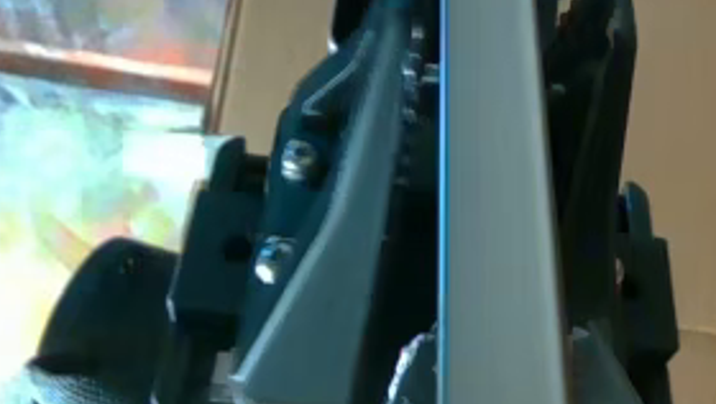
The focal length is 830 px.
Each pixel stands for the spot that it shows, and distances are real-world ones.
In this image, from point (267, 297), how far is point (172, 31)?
840 millimetres

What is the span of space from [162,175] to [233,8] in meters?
0.20

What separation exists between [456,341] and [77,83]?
971 mm

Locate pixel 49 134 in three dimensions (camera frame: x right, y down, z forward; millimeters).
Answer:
(-340, -80, 988)

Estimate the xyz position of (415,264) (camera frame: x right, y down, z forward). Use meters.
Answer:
(0.012, 0.012, 0.166)

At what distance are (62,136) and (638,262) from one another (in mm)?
899

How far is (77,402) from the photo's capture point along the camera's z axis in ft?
0.77

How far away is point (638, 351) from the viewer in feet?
0.57

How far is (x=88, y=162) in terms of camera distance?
981 millimetres

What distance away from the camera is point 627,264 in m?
0.18

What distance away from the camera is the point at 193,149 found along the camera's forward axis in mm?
950

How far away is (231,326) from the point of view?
0.597 ft

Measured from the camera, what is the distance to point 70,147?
984mm

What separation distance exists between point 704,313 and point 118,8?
716 mm

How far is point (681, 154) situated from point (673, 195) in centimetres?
4.4

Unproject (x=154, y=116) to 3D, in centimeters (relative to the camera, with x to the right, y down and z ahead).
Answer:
(-22.1, -9.8, 96.0)

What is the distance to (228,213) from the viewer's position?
186mm

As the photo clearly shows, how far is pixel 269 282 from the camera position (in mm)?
156
